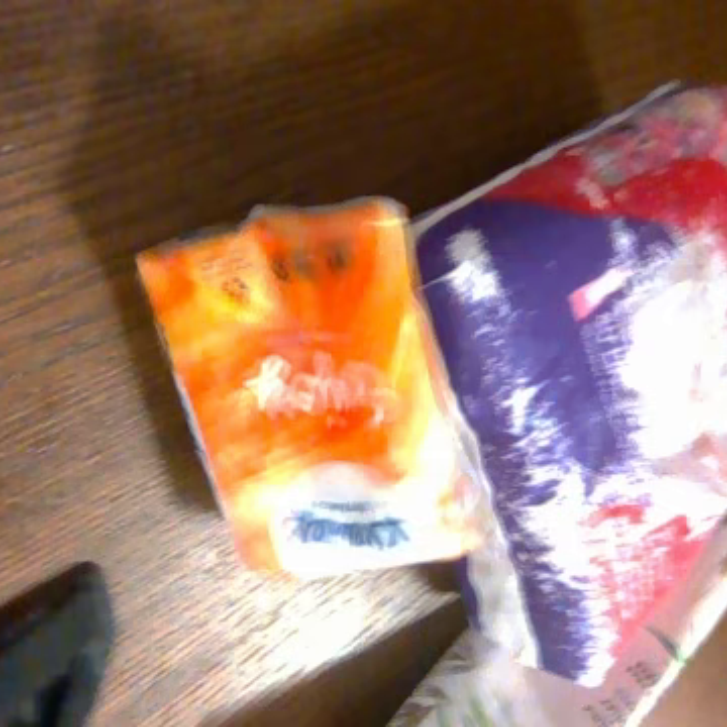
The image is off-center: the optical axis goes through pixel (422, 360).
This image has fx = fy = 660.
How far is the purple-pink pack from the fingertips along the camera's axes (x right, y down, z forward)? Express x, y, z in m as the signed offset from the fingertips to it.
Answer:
(0.040, -0.055, 0.054)
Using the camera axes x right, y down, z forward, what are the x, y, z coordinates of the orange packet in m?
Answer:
(-0.026, -0.006, 0.136)
